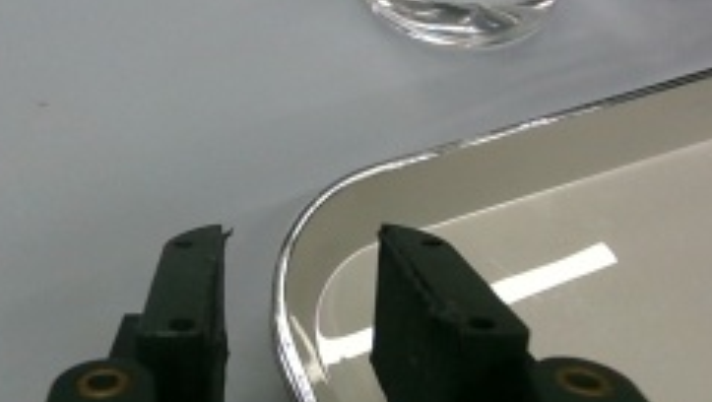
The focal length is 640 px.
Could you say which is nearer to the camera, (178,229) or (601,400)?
(601,400)

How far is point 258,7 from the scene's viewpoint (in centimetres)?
20.1

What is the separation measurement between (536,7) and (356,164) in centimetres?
7.2

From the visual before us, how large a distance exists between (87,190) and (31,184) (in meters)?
0.015

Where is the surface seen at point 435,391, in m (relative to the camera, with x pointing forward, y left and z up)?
(0.078, -0.009, -0.023)

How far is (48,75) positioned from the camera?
6.92 inches

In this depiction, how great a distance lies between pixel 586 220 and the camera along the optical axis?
0.547ft

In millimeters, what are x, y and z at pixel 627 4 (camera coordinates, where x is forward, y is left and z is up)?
(221, -84, 62)

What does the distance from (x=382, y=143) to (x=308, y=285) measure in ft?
0.169

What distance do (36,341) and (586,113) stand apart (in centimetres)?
14.1

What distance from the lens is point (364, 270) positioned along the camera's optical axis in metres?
0.150

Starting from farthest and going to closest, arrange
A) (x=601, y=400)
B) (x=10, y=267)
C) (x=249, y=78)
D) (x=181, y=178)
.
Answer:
(x=249, y=78) > (x=181, y=178) > (x=10, y=267) > (x=601, y=400)

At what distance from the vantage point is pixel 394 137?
0.178m

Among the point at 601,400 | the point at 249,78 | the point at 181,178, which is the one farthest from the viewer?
the point at 249,78

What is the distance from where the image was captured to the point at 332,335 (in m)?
0.140

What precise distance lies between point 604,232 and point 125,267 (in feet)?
0.379

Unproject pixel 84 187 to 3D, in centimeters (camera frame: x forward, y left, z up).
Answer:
(15.6, 7.0, 0.4)

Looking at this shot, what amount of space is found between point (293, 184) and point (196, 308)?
9.0 centimetres

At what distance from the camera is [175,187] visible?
16.0 centimetres

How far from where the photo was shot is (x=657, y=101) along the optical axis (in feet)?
0.585

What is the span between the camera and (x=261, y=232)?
0.156 meters

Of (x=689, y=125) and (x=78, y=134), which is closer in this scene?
(x=78, y=134)

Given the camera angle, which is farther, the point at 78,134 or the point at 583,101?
the point at 583,101
